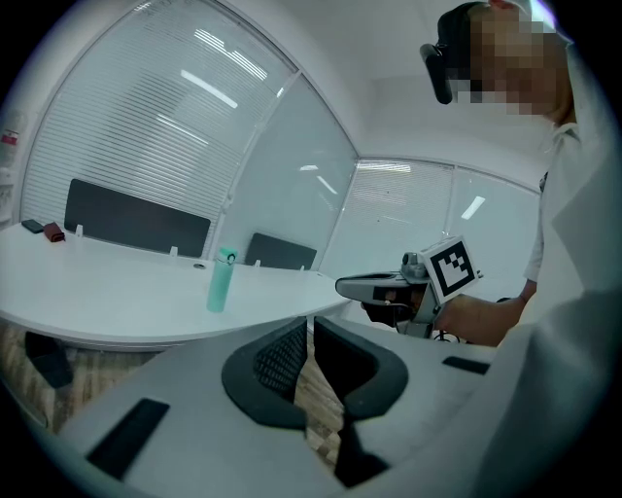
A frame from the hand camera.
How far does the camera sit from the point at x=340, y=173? 158.4cm
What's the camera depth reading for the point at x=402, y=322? 17.9cm
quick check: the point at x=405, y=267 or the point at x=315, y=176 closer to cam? The point at x=405, y=267
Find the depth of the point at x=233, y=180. 79.4cm
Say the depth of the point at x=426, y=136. 125.6cm
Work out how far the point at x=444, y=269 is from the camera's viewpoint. 13.7cm
